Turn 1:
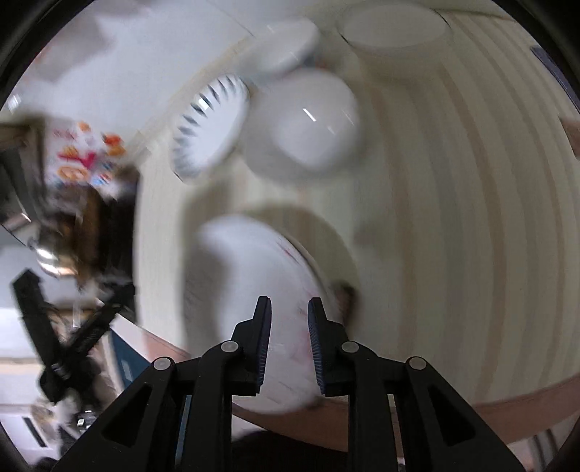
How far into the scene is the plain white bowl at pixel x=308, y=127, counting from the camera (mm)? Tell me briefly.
218 millimeters or so.
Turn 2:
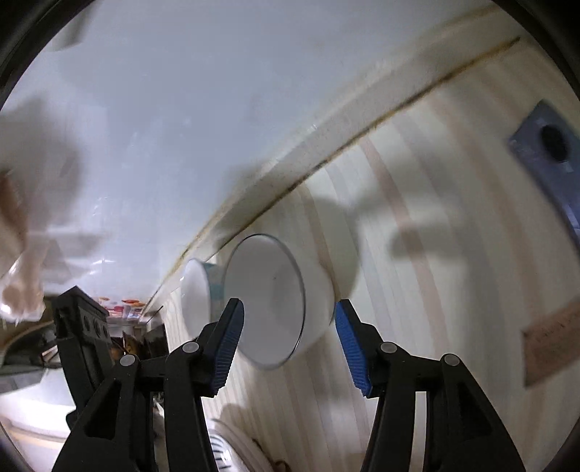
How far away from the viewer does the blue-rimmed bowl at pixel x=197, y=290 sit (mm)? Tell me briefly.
The depth is 287 millimeters.
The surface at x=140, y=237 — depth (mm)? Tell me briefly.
Roughly 277 millimeters from the viewpoint.
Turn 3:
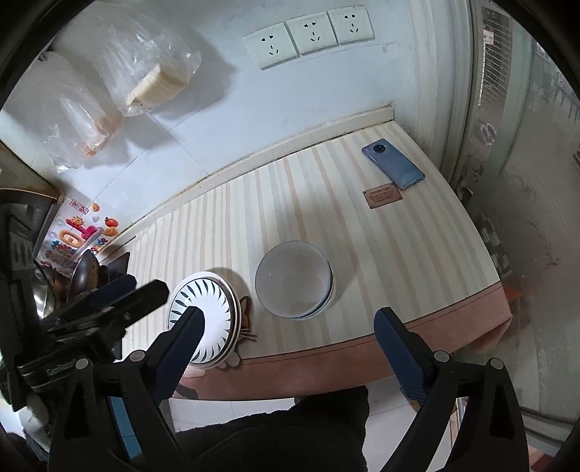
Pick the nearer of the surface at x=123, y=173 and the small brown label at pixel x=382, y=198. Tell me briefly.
The small brown label at pixel x=382, y=198 sits closer.
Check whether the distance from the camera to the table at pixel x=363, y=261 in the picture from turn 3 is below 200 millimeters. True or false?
False.
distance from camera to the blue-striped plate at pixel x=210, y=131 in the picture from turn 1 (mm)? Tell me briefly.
It's about 314 millimeters away.
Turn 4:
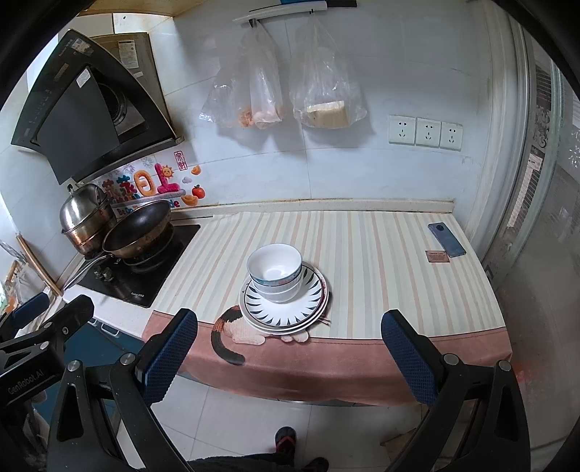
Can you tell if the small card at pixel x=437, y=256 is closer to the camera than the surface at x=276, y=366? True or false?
False.
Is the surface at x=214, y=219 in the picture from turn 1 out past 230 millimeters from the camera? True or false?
True.
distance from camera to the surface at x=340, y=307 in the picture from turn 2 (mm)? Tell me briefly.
Its depth is about 108 millimeters.
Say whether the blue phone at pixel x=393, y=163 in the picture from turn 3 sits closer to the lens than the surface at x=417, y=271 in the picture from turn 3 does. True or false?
False.
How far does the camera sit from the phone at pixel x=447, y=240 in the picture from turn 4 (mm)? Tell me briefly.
Depth: 588 millimeters.
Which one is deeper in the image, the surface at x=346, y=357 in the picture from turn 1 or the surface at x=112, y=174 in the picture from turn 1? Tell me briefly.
The surface at x=112, y=174 in the picture from turn 1 is the more distant one.
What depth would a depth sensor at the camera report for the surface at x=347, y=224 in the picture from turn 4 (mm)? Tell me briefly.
Depth: 722 millimeters.
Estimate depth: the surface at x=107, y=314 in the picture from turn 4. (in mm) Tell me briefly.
About 562 millimeters.
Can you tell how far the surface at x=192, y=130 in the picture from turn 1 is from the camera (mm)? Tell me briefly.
Somewhere near 345 millimeters.
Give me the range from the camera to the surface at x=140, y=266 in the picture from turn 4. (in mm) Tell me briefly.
670 millimeters, roughly.
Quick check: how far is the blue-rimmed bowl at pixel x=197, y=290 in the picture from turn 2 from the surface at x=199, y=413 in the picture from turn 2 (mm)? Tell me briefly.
Around 259 millimeters, point to point.
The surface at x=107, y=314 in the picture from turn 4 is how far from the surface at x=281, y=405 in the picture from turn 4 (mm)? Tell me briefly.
Close to 925 millimeters.
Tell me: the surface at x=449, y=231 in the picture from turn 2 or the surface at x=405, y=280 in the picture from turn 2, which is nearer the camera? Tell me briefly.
The surface at x=449, y=231 in the picture from turn 2, it seems.
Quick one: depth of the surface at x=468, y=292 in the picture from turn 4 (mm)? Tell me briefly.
Around 445 millimeters.
